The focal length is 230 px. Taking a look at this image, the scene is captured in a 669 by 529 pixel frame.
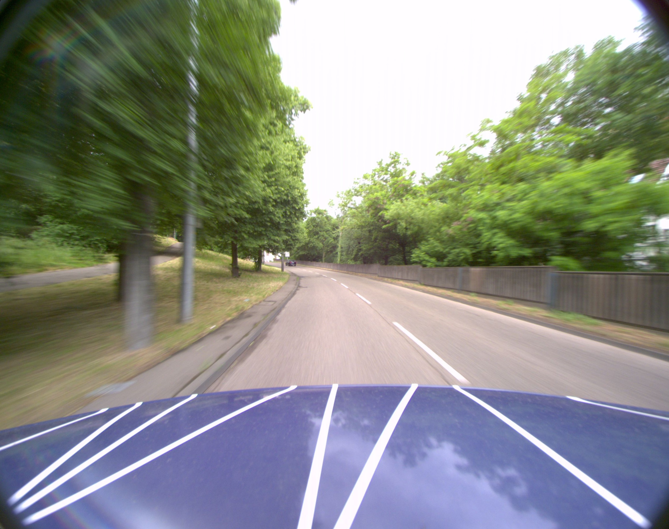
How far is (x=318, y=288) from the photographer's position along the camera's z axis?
15.8m

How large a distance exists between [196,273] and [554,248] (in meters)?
20.3

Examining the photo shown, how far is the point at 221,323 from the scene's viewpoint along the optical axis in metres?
6.16

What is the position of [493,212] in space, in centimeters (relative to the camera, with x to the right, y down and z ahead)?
(617, -213, 918)

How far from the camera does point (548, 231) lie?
7.84 m

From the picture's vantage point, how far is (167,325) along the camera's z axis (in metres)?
5.73

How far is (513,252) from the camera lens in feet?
27.3

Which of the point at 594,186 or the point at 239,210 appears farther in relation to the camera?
the point at 239,210

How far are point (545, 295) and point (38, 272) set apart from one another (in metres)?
21.4

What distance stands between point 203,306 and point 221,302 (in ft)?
3.63

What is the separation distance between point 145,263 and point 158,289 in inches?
341

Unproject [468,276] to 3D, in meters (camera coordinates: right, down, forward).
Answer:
(5.25, 0.39, 9.31)

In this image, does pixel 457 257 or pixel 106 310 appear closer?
pixel 106 310

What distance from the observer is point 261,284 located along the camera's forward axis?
15.9 meters

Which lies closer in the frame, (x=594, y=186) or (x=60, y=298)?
(x=594, y=186)

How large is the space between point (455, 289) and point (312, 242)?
158ft

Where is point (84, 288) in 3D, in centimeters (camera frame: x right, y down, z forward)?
(-1040, 86, 973)

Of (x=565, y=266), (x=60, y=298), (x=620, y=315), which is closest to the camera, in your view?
(x=620, y=315)

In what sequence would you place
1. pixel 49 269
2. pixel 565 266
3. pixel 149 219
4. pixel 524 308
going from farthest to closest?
pixel 49 269 > pixel 565 266 > pixel 524 308 > pixel 149 219

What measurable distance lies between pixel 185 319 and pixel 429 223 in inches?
589

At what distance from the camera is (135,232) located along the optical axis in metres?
3.20

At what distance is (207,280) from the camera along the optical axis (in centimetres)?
1470

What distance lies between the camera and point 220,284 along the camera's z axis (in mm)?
13947
